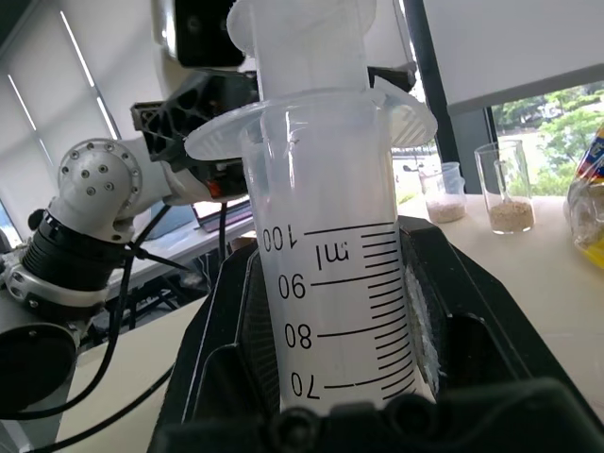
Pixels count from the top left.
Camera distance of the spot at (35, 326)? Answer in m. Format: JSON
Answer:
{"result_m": 0.25}
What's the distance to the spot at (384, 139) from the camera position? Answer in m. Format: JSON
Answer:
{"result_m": 0.08}
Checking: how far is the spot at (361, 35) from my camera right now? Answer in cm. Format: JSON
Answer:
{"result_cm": 9}
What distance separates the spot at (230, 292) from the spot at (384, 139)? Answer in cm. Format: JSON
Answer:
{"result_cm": 5}
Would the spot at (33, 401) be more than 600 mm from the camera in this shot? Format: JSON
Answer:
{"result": false}
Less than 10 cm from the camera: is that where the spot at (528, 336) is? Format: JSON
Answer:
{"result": true}
